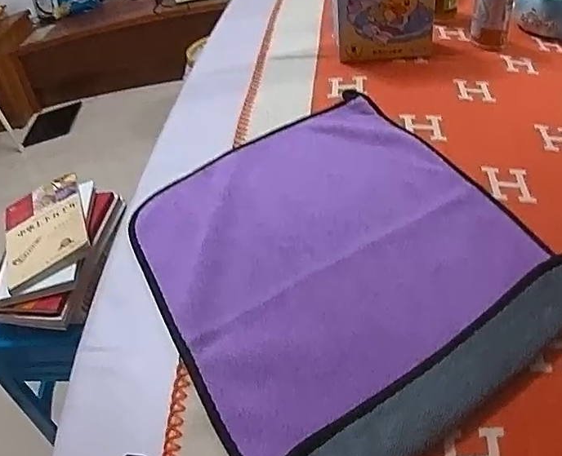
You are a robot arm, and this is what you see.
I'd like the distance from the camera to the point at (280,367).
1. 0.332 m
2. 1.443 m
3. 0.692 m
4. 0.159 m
1

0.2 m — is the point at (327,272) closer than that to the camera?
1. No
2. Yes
1

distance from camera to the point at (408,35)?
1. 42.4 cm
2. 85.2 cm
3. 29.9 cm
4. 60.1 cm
4

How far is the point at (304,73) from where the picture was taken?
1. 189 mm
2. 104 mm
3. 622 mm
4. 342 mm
3

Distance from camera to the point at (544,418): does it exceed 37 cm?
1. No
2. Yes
1

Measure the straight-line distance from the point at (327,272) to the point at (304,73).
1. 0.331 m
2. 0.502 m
1

